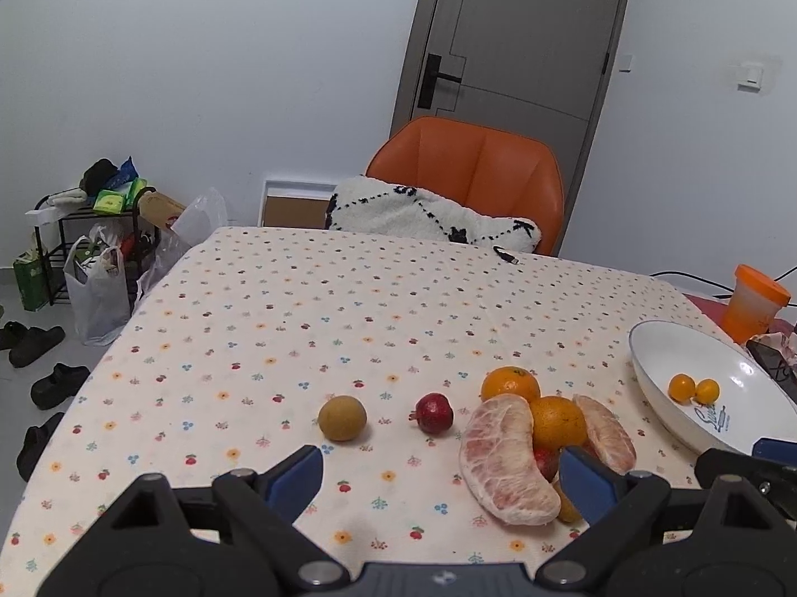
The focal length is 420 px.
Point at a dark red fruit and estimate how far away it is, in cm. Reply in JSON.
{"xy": [433, 414], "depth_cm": 24.8}
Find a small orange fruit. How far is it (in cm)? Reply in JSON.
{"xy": [510, 378], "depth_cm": 26.9}
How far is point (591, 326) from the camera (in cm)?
43.7
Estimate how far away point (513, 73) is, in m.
1.435
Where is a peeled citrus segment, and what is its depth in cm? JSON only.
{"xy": [498, 467], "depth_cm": 21.8}
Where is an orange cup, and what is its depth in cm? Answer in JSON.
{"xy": [755, 300], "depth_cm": 48.5}
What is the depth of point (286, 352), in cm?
29.3
